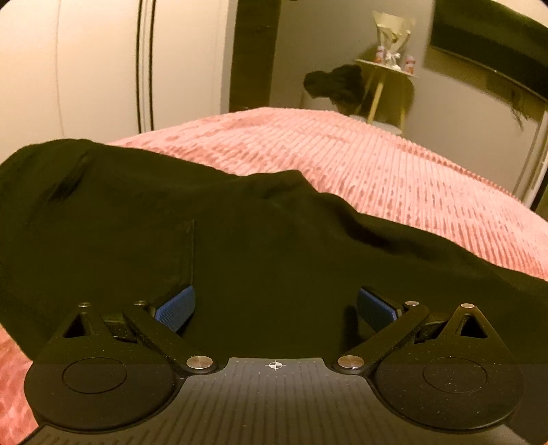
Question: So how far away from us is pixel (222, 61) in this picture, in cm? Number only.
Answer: 116.5

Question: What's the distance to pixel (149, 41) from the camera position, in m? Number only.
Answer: 0.817

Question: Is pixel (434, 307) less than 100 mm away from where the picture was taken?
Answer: nope

